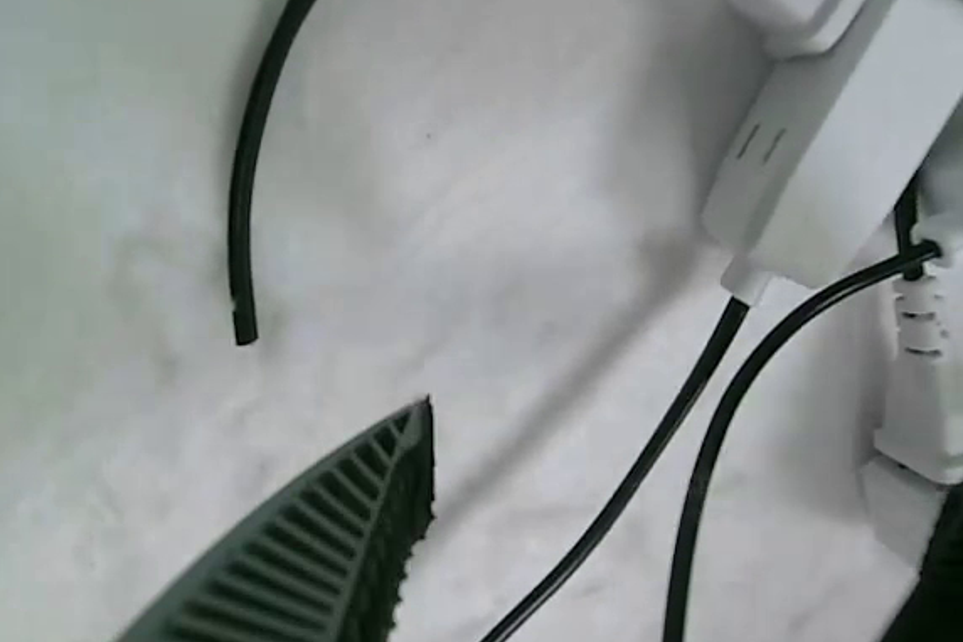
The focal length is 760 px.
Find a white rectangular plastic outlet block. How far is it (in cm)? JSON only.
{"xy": [839, 132], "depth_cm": 12.6}
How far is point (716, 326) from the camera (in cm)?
14.8
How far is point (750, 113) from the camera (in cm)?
15.2
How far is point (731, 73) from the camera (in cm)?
15.1
